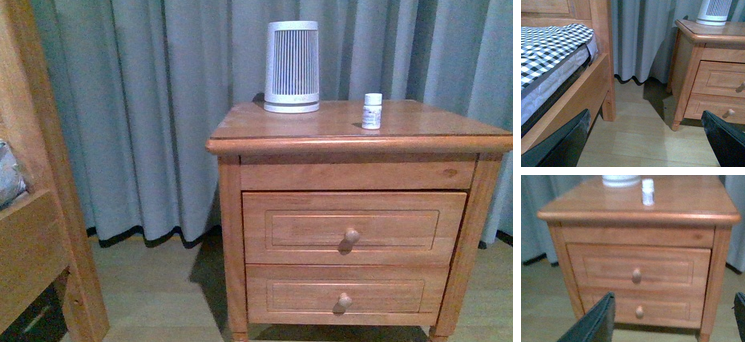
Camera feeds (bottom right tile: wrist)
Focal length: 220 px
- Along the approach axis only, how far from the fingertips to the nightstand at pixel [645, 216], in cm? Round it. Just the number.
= 40
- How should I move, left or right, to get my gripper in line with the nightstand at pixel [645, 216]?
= left
